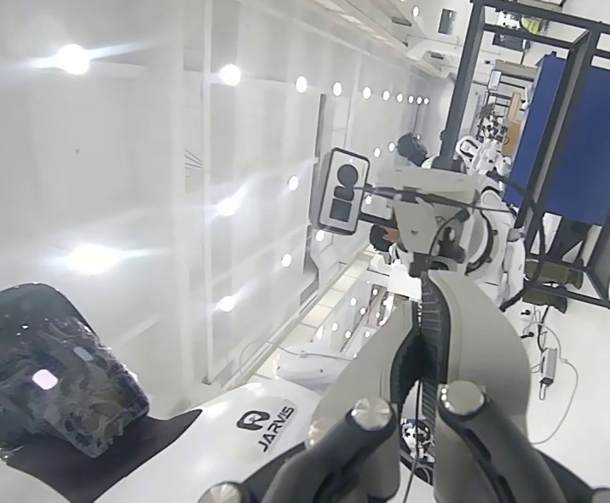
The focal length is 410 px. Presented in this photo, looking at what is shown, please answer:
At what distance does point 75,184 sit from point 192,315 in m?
1.967

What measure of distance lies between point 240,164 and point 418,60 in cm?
328.0

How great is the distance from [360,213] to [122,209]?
4.269 metres

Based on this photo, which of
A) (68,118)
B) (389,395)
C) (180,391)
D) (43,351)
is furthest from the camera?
(180,391)

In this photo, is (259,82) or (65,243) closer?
(65,243)

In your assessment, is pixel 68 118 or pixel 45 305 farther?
pixel 68 118

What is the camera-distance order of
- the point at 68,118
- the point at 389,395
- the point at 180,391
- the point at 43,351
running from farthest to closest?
the point at 180,391, the point at 68,118, the point at 43,351, the point at 389,395

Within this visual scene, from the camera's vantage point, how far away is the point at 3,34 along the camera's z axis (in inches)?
127.57

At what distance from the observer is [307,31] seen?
596.5cm

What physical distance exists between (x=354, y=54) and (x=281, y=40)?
1646mm

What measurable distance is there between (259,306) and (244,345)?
61.1cm

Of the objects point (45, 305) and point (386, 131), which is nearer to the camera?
point (45, 305)

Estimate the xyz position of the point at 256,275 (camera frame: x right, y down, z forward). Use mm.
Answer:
(-678, 363, 6103)

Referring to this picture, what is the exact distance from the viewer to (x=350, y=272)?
6.950 meters

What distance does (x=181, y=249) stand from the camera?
4891mm

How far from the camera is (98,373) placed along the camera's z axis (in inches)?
20.66

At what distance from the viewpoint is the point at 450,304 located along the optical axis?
10.4 cm

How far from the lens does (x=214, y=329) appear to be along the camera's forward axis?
5.586 meters

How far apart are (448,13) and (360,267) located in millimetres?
4170

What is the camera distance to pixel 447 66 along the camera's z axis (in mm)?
6338

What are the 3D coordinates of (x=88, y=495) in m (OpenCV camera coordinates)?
(-0.248, 0.277, 0.477)

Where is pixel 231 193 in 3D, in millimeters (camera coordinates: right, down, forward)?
(-870, -682, 5386)

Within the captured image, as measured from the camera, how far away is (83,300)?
4098 millimetres
